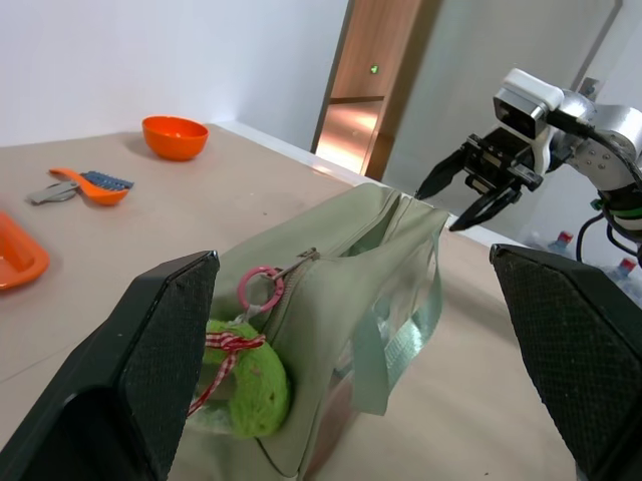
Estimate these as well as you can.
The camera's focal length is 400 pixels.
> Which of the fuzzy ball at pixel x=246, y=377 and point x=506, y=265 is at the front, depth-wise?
point x=506, y=265
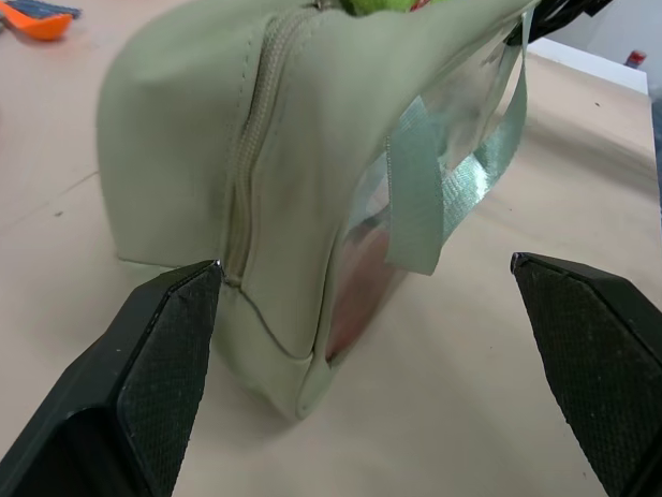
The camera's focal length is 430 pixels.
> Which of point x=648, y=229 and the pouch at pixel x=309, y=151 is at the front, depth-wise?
the pouch at pixel x=309, y=151
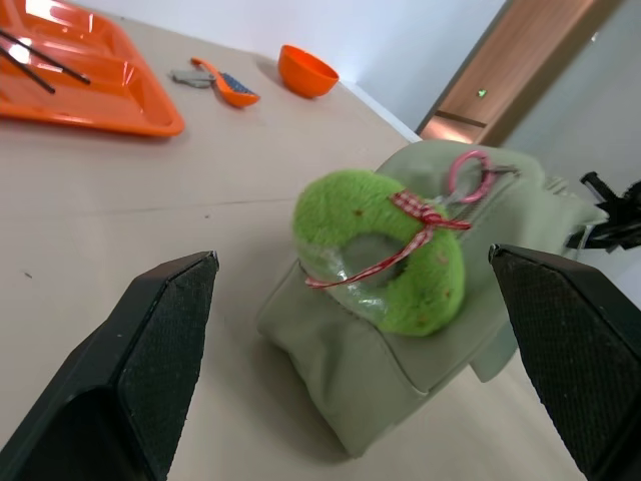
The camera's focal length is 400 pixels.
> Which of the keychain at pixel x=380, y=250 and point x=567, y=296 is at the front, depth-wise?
point x=567, y=296
